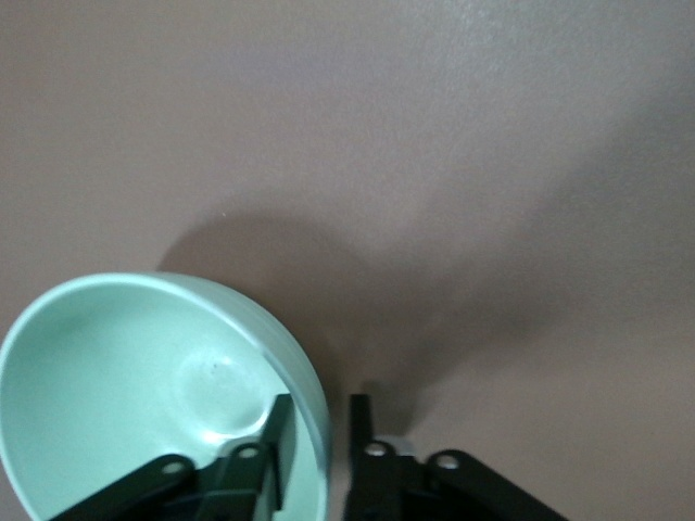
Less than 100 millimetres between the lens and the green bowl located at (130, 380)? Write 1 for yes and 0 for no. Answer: 0
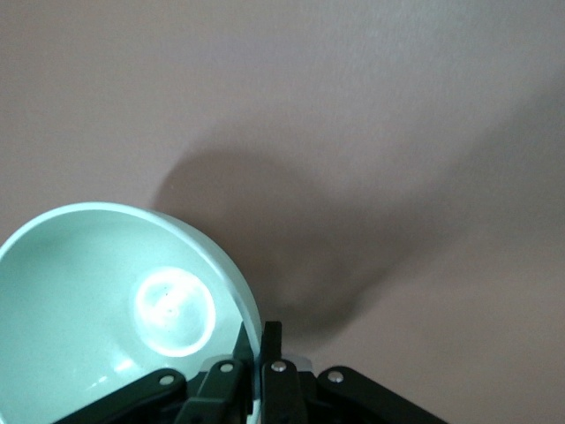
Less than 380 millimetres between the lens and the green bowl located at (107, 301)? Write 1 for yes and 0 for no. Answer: 1
